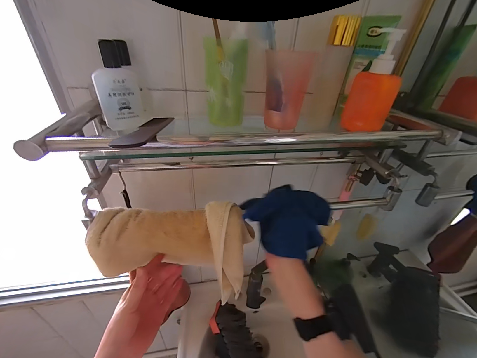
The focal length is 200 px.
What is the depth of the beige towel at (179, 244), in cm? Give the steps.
Edges: (88, 225), (243, 261)
Actual span ≈ 27.7 cm
Apparent span = √((243 - 88)² + (261 - 225)²) = 159 px
Distance from the camera = focal length × actual span / apparent span = 200 × 27.7 / 159 = 34.8 cm
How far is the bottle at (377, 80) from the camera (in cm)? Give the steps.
Edges: (400, 28), (353, 131)
Actual span ≈ 19.1 cm
Apparent span = √((400 - 353)² + (131 - 28)²) = 113 px
Distance from the camera = focal length × actual span / apparent span = 200 × 19.1 / 113 = 33.8 cm
